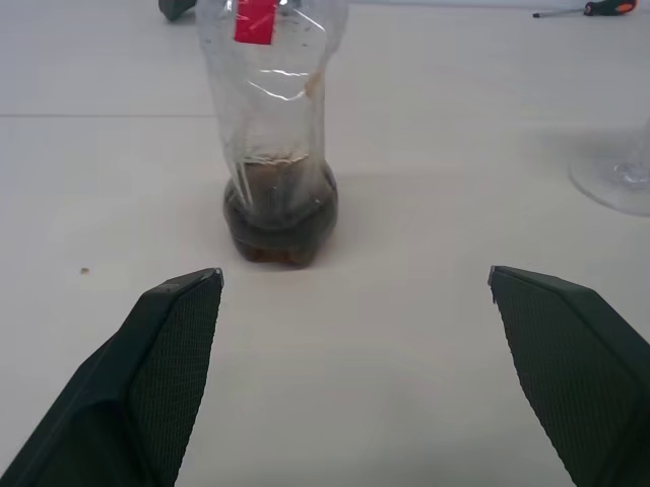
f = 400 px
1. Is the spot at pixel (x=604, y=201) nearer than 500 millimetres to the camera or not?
yes
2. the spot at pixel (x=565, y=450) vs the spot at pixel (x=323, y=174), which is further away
spot at pixel (x=323, y=174)
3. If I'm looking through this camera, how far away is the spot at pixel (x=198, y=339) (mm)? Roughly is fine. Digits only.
83
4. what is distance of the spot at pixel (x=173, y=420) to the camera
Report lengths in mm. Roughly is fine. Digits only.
69
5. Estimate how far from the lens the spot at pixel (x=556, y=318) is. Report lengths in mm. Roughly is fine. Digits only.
75
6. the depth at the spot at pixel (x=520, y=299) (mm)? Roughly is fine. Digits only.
88
